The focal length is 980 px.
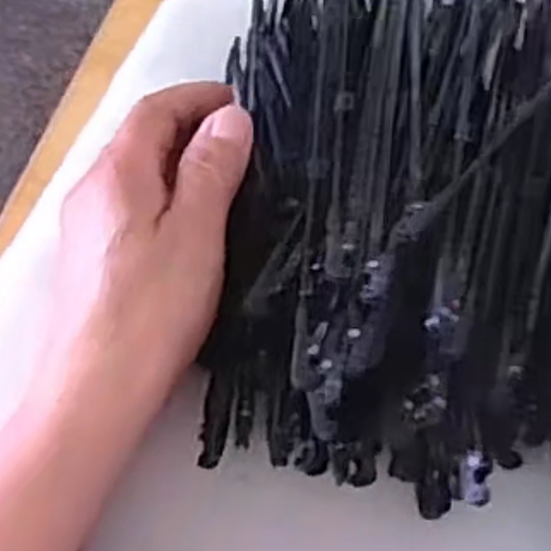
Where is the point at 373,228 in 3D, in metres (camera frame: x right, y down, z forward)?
(0.033, -0.016, 0.332)

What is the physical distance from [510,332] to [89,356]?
143 millimetres

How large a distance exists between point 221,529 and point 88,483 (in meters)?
0.058

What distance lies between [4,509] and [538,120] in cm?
23.7

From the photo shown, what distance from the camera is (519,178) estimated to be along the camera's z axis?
1.202ft

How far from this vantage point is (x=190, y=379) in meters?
0.374

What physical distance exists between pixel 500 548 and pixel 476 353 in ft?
0.241

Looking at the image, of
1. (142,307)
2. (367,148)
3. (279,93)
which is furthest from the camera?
(279,93)

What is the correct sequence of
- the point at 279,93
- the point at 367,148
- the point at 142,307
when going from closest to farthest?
the point at 142,307
the point at 367,148
the point at 279,93

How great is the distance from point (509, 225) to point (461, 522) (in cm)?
11.0

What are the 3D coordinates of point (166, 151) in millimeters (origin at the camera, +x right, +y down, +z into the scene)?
(-40, -46, 359)

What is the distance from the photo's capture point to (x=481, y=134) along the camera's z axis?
0.358 m

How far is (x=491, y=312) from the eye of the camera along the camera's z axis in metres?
0.342

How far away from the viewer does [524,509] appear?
1.168ft

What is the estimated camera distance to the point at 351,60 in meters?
0.389

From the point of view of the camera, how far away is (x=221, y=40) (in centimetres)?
46.8

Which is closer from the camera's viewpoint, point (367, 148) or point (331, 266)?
point (331, 266)

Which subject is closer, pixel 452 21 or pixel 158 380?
pixel 158 380

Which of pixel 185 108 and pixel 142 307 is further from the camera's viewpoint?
pixel 185 108

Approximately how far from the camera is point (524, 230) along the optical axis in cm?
35.9

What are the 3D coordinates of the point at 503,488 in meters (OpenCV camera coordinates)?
(0.083, 0.077, 0.360)

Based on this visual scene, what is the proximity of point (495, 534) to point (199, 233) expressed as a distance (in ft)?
0.495

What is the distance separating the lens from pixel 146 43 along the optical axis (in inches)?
18.27
